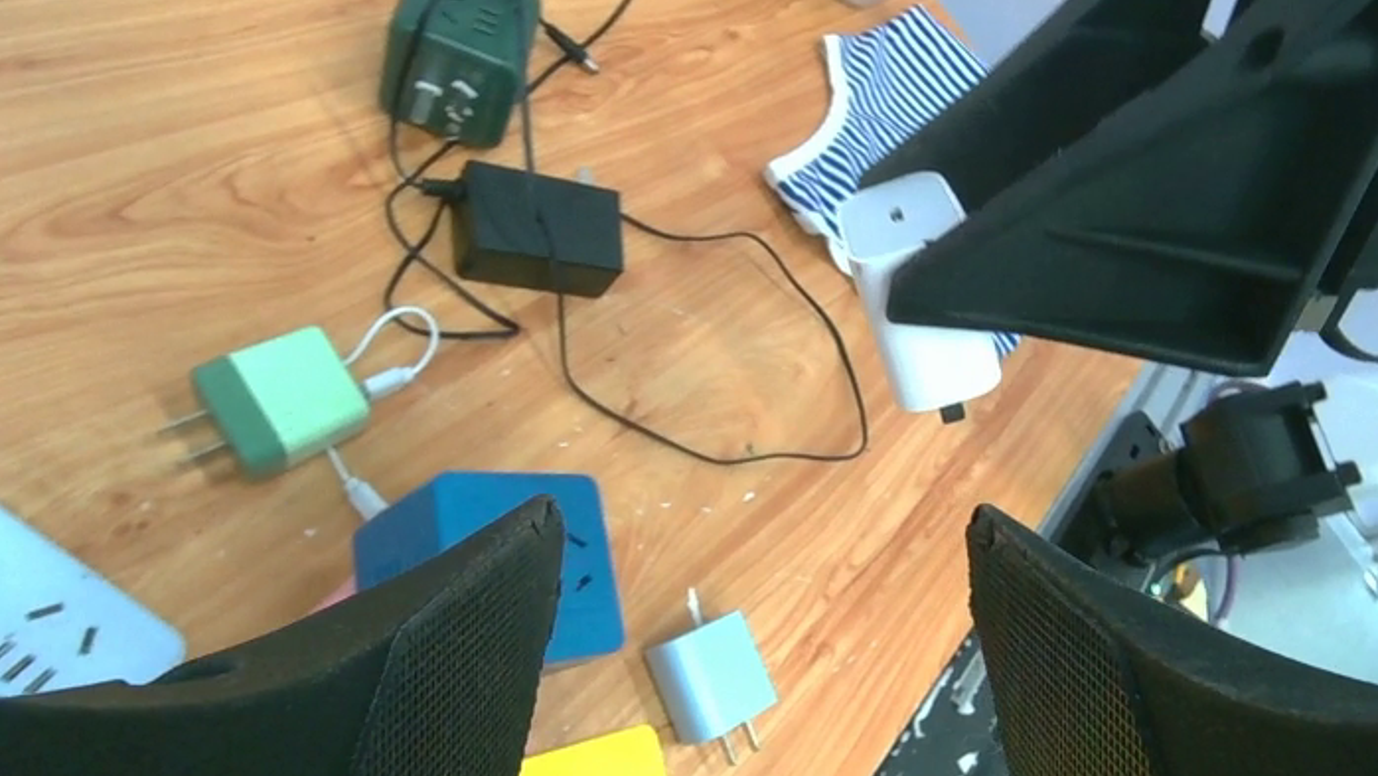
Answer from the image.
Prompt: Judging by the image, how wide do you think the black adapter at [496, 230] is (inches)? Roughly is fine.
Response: roughly 2 inches

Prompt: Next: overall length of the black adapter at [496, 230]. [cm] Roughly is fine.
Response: roughly 7 centimeters

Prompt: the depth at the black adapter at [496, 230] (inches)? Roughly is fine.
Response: roughly 14 inches

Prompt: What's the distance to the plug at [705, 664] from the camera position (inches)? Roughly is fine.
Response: roughly 14 inches

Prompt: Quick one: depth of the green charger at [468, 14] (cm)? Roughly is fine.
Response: roughly 36 centimeters

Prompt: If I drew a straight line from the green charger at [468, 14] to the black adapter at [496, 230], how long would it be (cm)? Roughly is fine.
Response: roughly 9 centimeters

